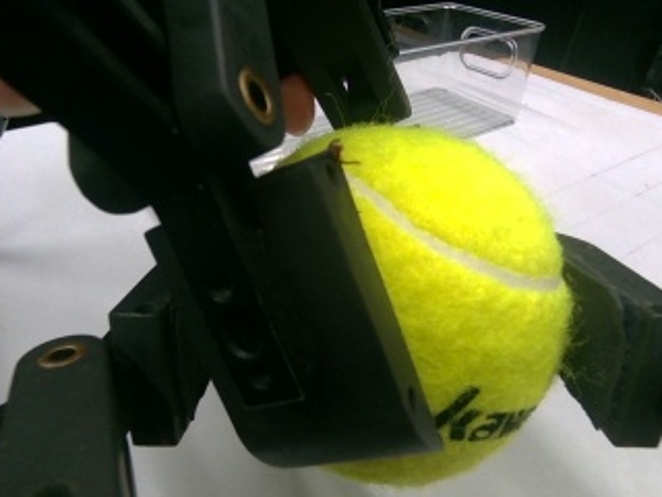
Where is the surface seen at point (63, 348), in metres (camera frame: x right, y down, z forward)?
(-0.039, 0.015, 0.066)

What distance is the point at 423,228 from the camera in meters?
0.05

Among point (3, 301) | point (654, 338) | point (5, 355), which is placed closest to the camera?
point (654, 338)

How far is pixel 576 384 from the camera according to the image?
79mm

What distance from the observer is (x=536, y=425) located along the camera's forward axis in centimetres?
15.3

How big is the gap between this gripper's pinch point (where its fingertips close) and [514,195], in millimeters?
57

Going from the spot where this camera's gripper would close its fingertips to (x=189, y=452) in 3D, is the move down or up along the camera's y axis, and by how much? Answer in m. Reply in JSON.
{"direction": "down", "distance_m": 0.059}

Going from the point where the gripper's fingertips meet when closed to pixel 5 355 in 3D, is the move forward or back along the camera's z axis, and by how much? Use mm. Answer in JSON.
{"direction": "forward", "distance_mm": 65}

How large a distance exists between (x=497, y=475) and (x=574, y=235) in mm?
152

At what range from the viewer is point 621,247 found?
23.3 cm

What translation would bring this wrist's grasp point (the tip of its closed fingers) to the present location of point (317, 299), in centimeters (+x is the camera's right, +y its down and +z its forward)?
(-1.3, -0.1, -6.2)

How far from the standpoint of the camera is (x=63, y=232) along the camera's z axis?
0.783 feet

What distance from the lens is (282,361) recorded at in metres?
0.05

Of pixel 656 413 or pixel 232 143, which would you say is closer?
pixel 232 143

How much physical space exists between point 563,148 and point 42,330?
340 mm

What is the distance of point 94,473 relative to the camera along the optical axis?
0.05 meters

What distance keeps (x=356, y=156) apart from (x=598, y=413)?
0.06 metres

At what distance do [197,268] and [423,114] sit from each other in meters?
0.28

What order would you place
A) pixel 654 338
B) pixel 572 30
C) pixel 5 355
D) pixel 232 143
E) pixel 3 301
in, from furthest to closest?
pixel 572 30 > pixel 3 301 > pixel 5 355 > pixel 654 338 > pixel 232 143

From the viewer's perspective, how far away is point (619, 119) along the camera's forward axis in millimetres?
374

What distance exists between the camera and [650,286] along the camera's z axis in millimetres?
72

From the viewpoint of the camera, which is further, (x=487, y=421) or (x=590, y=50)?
(x=590, y=50)

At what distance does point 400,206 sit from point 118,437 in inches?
1.65

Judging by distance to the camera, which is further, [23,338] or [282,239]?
[23,338]

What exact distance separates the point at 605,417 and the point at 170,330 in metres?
0.07

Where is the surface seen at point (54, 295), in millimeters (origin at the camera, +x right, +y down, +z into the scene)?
(-123, 21, 203)

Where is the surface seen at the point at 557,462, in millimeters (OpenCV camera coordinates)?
(73, 69, 142)
